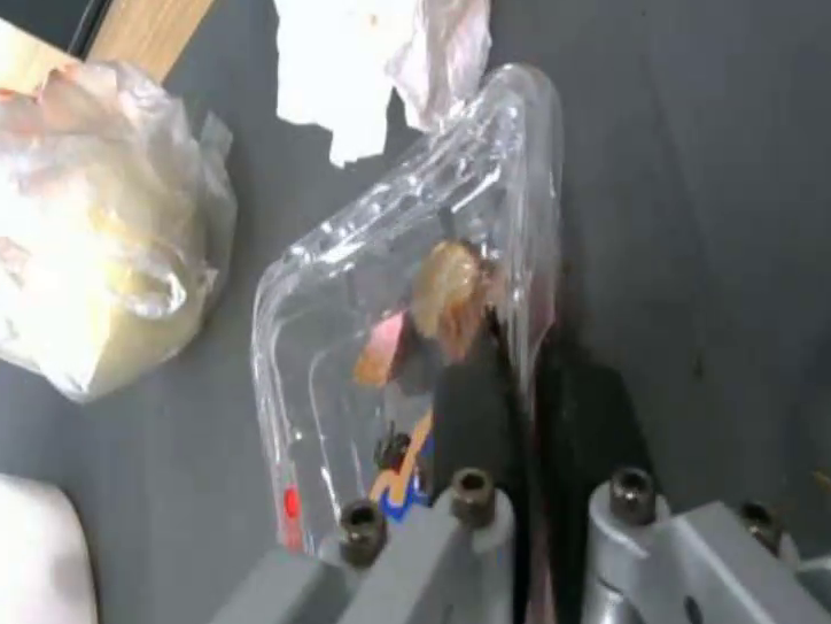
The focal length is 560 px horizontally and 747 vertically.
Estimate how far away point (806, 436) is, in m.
0.108
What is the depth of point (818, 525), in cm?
10.5
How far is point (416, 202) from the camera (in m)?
0.165
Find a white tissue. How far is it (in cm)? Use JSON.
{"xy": [381, 18], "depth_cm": 14.4}
